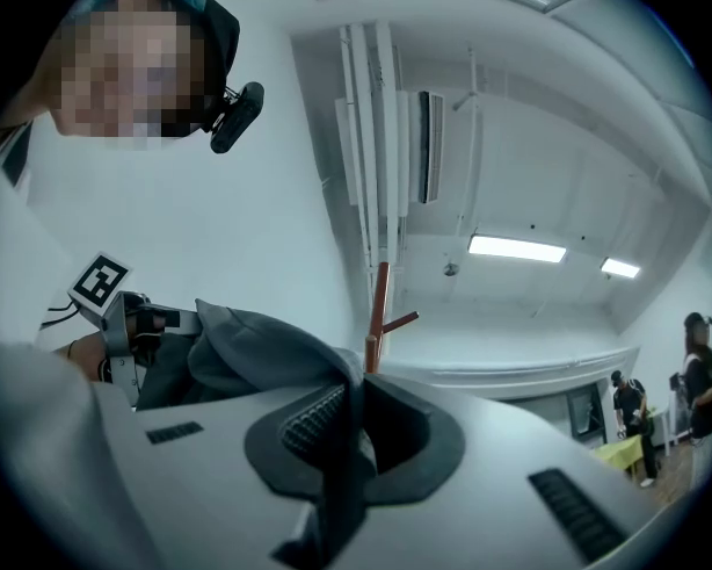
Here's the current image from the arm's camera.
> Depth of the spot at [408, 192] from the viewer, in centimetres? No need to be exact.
about 127 centimetres
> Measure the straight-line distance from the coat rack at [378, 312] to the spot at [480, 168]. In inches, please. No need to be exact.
about 74 inches
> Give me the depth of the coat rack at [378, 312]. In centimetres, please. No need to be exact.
about 36 centimetres
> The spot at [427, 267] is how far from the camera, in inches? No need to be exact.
about 85 inches
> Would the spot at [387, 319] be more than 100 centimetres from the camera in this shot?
yes
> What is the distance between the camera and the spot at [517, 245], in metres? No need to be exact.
about 1.22 metres
